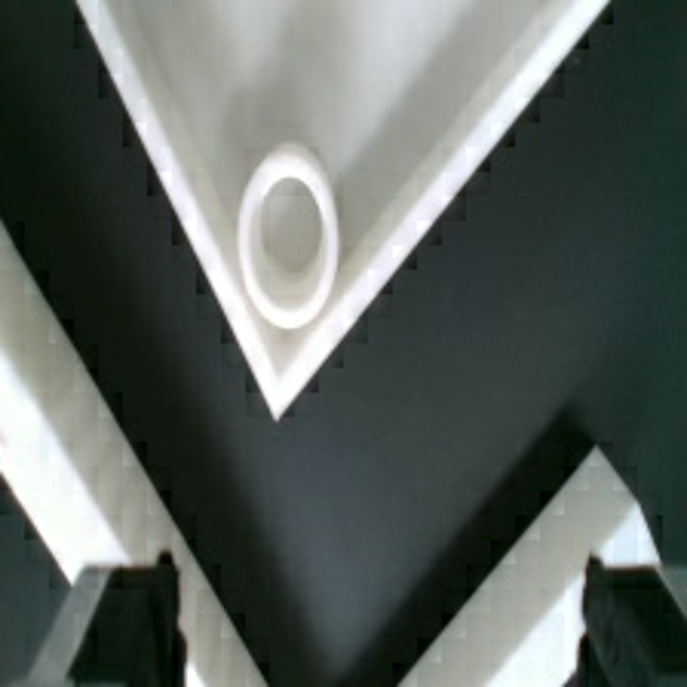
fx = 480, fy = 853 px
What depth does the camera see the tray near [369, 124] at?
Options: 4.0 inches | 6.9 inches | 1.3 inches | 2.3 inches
6.9 inches
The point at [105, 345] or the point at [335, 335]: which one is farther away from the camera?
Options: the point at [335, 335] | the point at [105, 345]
the point at [105, 345]
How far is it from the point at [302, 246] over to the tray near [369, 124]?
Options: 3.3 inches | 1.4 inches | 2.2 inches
1.4 inches
